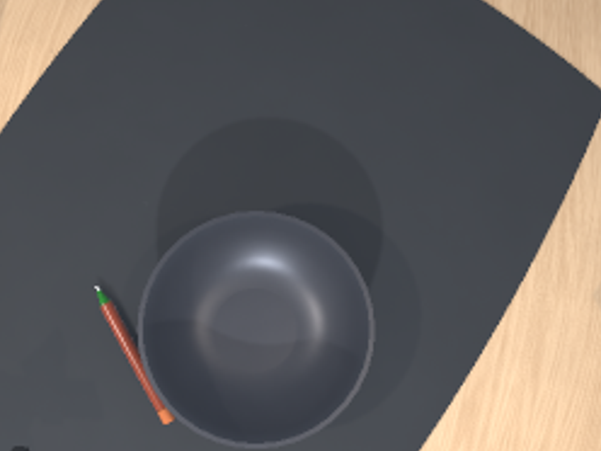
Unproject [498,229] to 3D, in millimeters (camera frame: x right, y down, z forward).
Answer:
(140, 0, 395)

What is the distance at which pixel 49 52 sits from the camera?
1.280ft

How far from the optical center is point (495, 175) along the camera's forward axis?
402 millimetres

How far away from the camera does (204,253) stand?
0.350 metres

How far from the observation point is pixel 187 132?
1.264 feet

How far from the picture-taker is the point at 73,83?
0.385 metres

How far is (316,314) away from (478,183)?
0.491 ft

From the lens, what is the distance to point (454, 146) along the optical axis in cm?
40.2

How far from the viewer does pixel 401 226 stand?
0.387m

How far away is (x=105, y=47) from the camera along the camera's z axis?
39.2 cm

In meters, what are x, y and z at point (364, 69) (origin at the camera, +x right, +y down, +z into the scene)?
(0.048, -0.112, 0.407)
